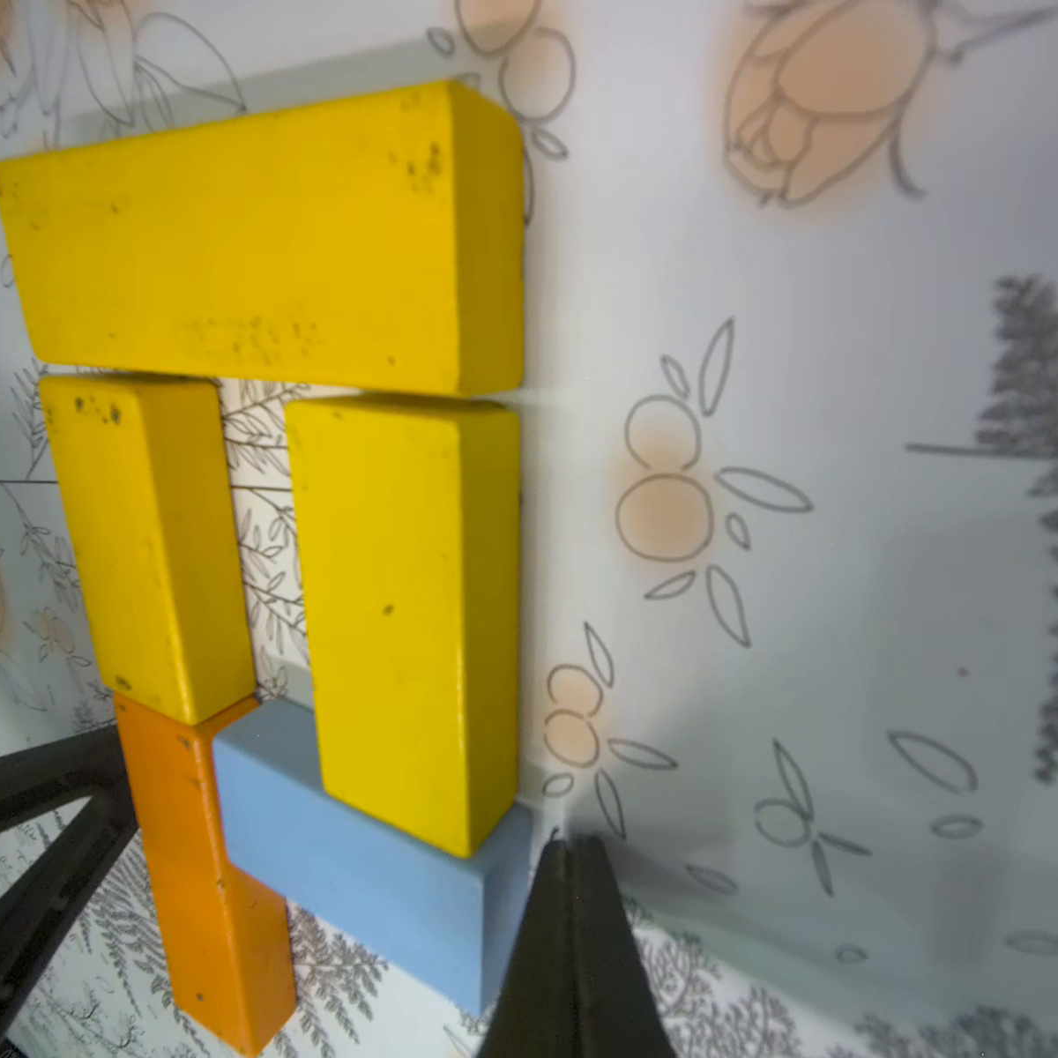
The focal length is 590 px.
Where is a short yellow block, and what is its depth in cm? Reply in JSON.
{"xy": [135, 428], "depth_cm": 9.7}
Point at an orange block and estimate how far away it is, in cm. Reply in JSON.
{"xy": [217, 909], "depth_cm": 12.7}
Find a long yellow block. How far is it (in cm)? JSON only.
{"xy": [300, 244], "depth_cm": 7.4}
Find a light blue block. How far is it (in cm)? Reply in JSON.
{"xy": [423, 905], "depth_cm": 9.3}
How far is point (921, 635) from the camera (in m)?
0.068
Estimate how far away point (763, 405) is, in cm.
6.9
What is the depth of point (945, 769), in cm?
7.0
